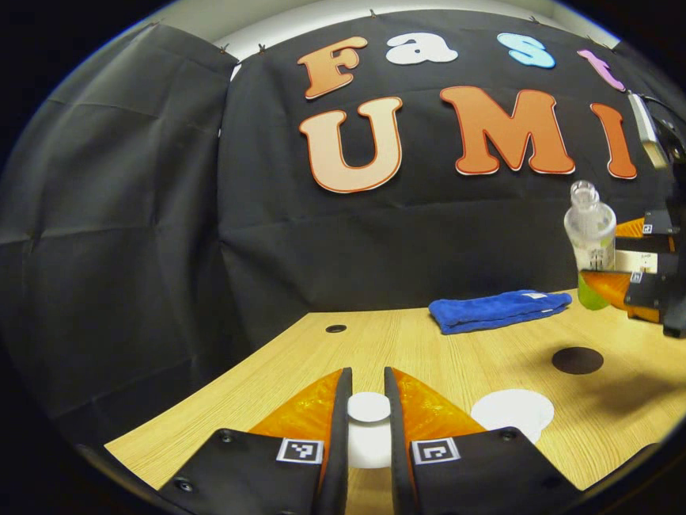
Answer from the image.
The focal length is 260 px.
distance from camera to the folded blue towel at (498,309):
0.54 metres.
farther-by the wooden table at (237,394) vs the white teacup lid at (369,441):
0.29 metres.
the spot at pixel (490,333) depth estimate:
0.49 metres.
camera depth of the spot at pixel (339,152):
0.70 metres.
the spot at pixel (476,255) distance to camera:
0.63 metres.
